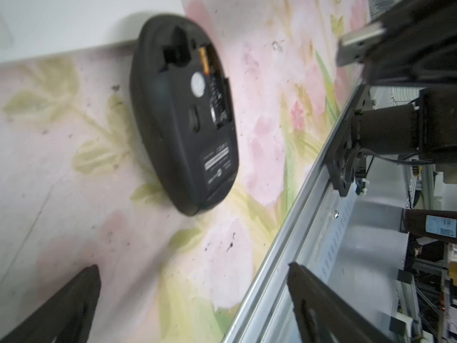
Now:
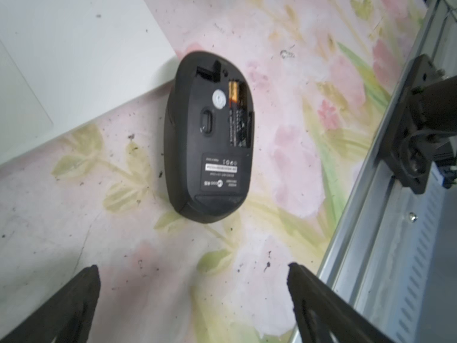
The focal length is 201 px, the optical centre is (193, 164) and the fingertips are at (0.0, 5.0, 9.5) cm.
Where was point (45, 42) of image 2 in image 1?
out of view
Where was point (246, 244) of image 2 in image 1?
[216, 224]
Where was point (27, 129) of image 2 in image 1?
out of view
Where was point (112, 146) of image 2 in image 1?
[91, 94]
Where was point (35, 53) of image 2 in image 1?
out of view
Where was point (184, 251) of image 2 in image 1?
[158, 227]
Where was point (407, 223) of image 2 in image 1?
[331, 218]
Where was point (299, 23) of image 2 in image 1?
[291, 20]
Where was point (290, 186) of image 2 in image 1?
[259, 175]
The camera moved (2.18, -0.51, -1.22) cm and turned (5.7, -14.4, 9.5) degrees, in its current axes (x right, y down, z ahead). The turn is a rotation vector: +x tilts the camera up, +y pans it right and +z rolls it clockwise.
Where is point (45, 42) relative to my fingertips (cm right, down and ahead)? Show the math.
Same point in image 1: out of view, so can't triangulate
Estimated depth: about 10.8 cm
Right of the camera: about -8.0 cm
Down from the camera: about -6.1 cm
Offset = (right, down, depth) - fingertips = (-8.0, -6.1, 10.8) - (0.0, 5.0, 9.5) = (-8.0, -11.1, 1.3) cm
Between the fingers? no
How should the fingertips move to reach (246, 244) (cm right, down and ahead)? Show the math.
Same point in image 1: (216, 224)
Lens distortion: small
With the camera's turn undone = (216, 224) rotated by (-5.7, 14.4, -9.5) degrees = (284, 242)
Disparity in x = 284 - 246 = 38 px
Pixels from centre = 284 - 193 = 91 px
Depth = (focal length * move right - pixels from centre * move ahead) / disparity = (201 * 2.18 - 91 * (-1.22)) / 38 = (438.18 - (-111.02)) / 38 = 549.2 / 38 = 14.5 cm
Right of the camera: about 3.8 cm
Down from the camera: about 5.4 cm
Offset = (right, down, depth) - fingertips = (3.8, 5.4, 14.5) - (0.0, 5.0, 9.5) = (3.8, 0.4, 5.0) cm
Between the fingers? no
